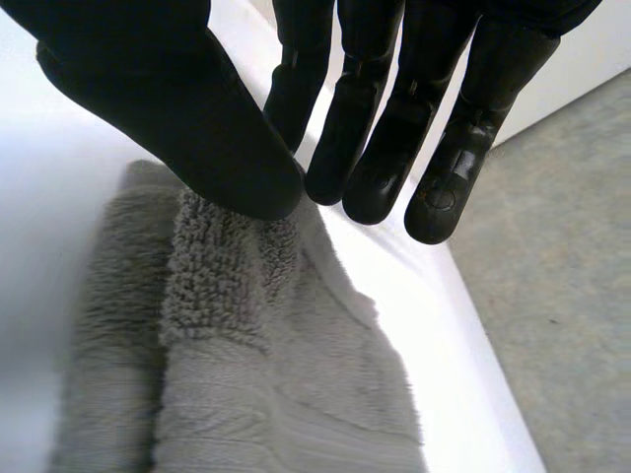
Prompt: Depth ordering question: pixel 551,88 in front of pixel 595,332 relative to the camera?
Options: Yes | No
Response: No

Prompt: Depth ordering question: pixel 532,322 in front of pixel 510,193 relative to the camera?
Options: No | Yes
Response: Yes

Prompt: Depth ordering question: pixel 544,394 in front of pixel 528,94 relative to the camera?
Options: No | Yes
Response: Yes

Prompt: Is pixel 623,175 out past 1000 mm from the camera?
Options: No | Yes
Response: No

